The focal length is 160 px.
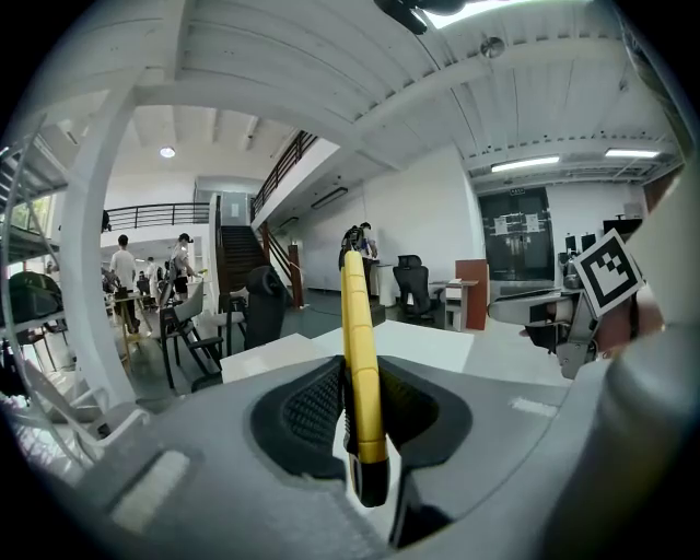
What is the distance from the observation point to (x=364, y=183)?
3177mm

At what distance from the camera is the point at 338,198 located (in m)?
3.757

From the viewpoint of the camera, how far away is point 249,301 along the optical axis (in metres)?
1.058

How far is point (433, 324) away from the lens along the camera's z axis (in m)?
2.256

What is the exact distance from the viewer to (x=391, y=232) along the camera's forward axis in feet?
9.663

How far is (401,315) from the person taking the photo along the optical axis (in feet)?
7.704

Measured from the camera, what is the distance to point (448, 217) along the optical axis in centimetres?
219.5

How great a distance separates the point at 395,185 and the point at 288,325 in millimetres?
3013

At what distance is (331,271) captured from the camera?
429.8cm

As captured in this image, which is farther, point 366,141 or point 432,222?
point 432,222

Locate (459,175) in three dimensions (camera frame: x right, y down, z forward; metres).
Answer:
(1.588, -1.473, 1.961)

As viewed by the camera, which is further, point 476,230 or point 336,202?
point 336,202

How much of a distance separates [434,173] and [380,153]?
915 mm

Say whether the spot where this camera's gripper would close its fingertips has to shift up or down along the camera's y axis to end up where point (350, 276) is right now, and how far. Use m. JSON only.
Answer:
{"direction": "up", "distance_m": 0.053}

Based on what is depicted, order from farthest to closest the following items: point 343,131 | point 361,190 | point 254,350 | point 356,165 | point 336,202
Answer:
point 336,202, point 361,190, point 356,165, point 343,131, point 254,350

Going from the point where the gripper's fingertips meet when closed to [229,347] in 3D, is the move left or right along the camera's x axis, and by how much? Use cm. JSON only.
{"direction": "left", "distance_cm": 98.8}

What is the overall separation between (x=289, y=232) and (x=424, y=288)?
16.140 ft

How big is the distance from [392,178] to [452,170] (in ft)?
3.544

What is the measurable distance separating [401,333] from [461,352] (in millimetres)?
280

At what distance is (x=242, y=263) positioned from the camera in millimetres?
3889

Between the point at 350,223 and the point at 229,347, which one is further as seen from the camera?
the point at 350,223

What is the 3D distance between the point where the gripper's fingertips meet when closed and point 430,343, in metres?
0.598

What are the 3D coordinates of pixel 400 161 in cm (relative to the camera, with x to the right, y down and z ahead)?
(85.0, -199.8, 249.4)

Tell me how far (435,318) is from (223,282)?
3.459 metres

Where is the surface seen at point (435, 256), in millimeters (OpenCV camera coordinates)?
(1319, -294, 2433)

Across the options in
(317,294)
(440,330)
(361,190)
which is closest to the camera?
(440,330)

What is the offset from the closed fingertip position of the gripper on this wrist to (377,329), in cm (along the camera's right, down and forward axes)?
(11.8, 21.7, 67.2)
